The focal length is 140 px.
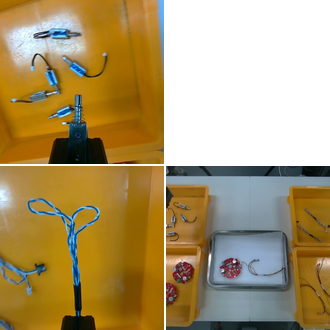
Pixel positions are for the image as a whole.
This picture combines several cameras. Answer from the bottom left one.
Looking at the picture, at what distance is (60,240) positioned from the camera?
0.144 meters

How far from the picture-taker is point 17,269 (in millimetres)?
147

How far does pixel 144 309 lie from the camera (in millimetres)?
169

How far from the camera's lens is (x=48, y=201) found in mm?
133

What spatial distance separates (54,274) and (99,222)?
0.251ft

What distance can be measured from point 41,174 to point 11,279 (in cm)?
11.7

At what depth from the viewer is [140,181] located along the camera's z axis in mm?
135

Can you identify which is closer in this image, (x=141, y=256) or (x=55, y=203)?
(x=55, y=203)

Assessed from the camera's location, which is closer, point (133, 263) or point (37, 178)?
point (37, 178)

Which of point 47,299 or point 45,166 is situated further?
point 47,299

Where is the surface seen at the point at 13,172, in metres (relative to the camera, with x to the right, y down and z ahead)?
(-0.063, -0.070, 0.125)

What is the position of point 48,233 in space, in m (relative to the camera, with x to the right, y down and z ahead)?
(-0.035, -0.015, 0.142)

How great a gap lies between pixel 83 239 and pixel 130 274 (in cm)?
7.2

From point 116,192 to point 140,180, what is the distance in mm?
26

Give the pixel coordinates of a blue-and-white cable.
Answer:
(72, 236)

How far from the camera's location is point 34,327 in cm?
17.4

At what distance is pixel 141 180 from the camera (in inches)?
5.32

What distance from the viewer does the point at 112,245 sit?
15.1 cm
